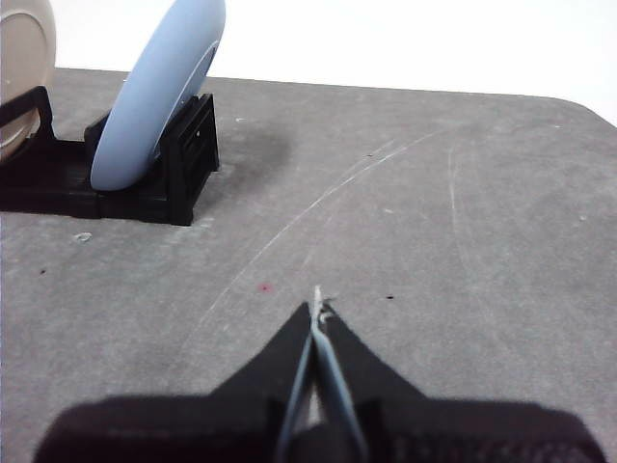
What's the length of the vector from the spot at (496, 380) to the spot at (397, 122)?
[A] 42.1 cm [B] 24.4 cm
-> [A] 42.1 cm
i need the depth for the spot at (67, 58)
[A] 71.7 cm [B] 122.2 cm
-> [A] 71.7 cm
If I drew a straight line from the spot at (241, 79) to the spot at (67, 58), how long would it be?
[A] 28.6 cm [B] 103.2 cm [C] 15.1 cm [D] 54.3 cm
-> [A] 28.6 cm
distance camera the spot at (499, 342)
[A] 39.6 cm [B] 55.8 cm [C] 20.0 cm [D] 28.1 cm
-> [D] 28.1 cm
What's the z-distance of the spot at (397, 122) from the camera?
[A] 36.3 cm [B] 60.4 cm [C] 21.8 cm [D] 100.5 cm
-> [B] 60.4 cm
How far is the spot at (257, 139) from where the picture was taken?
[A] 53.1 cm [B] 86.4 cm [C] 228.7 cm [D] 140.5 cm
-> [A] 53.1 cm
Give me the range from the camera to the spot at (41, 394).
[A] 43.8 cm [B] 23.2 cm [C] 157.1 cm [D] 83.0 cm
-> [B] 23.2 cm
